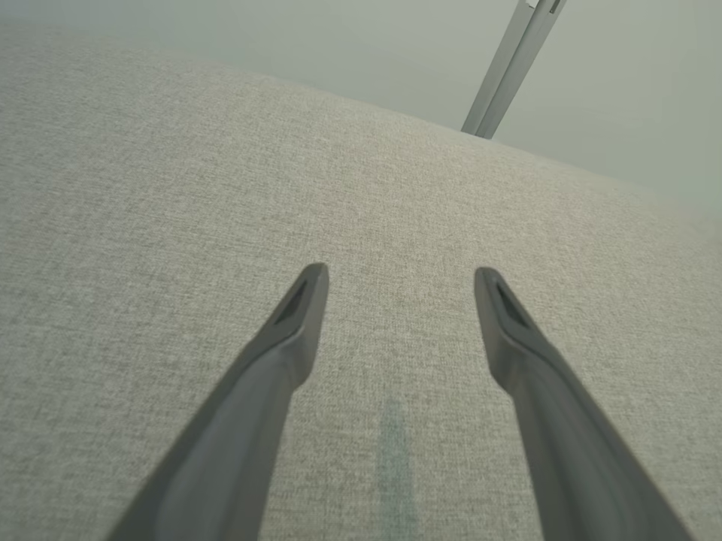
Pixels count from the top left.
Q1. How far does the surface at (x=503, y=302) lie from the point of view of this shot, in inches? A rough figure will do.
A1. 4 in

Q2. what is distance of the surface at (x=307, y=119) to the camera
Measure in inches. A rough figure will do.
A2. 10 in

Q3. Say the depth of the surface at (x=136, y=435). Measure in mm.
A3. 116 mm

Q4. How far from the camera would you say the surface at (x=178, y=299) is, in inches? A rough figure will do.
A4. 6 in

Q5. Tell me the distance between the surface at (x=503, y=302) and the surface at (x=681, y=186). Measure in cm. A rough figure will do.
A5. 89 cm

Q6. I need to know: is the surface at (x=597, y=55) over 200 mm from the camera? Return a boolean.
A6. True

